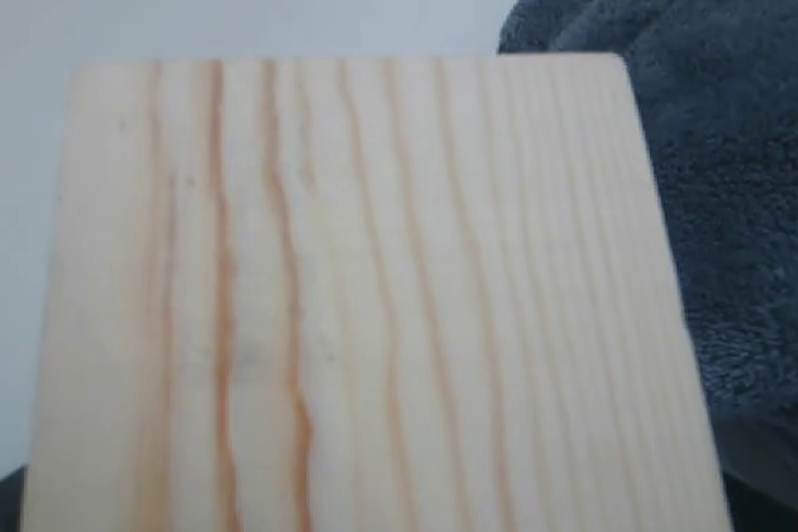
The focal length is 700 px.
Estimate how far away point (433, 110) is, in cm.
7.9
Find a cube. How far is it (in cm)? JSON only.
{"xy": [361, 385], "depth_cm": 7.0}
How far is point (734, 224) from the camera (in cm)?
17.7
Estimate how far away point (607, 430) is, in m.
0.071
